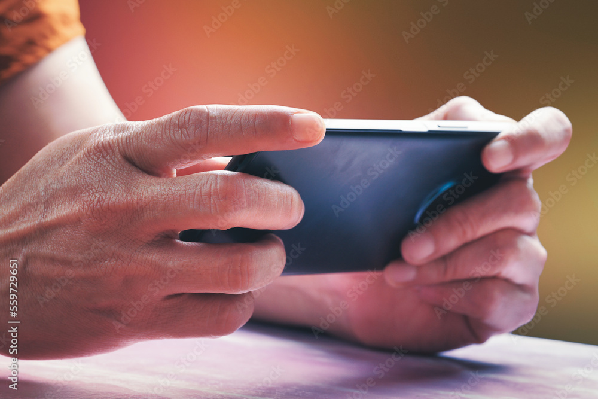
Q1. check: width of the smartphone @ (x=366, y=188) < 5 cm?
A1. no

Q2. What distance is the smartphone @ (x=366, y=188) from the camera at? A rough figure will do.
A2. 24 cm

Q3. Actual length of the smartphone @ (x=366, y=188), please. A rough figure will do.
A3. 16 cm

